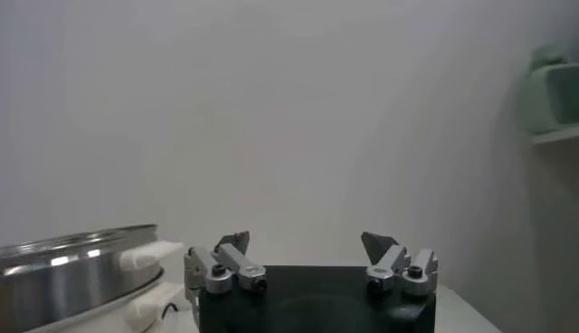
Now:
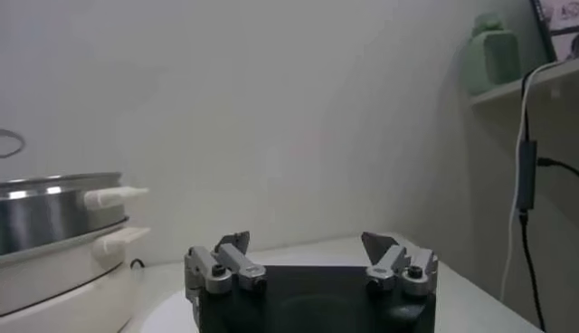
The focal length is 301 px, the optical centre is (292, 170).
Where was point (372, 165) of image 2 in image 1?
[418, 211]
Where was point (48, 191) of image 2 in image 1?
[88, 255]
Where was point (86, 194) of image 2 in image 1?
[122, 255]
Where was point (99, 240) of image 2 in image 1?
[133, 303]
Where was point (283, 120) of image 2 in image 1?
[322, 163]
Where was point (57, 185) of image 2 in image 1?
[96, 248]
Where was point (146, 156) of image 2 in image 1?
[184, 197]
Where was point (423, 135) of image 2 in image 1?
[476, 178]
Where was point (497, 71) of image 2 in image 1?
[562, 108]
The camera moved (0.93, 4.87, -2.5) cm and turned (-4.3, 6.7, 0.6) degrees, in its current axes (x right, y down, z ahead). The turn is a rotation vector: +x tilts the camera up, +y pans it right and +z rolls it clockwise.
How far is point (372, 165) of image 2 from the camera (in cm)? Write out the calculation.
Match in image 1: (418, 211)
Lens distortion: small
Without the rotation = (418, 211) rotated by (4.3, -6.7, -0.6) degrees = (378, 186)
Shift in y = 186 − 165 = 21 px
Pixels from centre = 186 − 170 = 16 px
Depth = (focal length × move down − pixels from centre × move ahead) / shift = (301 × 4.87 − 16 × (-2.5)) / 21 = (1465.87 − (-40)) / 21 = 1505.87 / 21 = 71.7 cm
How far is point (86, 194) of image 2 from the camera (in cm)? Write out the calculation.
Match in image 1: (122, 255)
Lens distortion: small
Without the rotation = (122, 255) rotated by (4.3, -6.7, -0.6) degrees = (77, 239)
Shift in y = 239 − 194 = 45 px
Pixels from centre = 239 − 170 = 69 px
Depth = (focal length × move down − pixels from centre × move ahead) / shift = (301 × 4.87 − 69 × (-2.5)) / 45 = (1465.87 − (-172.5)) / 45 = 1638.37 / 45 = 36.4 cm
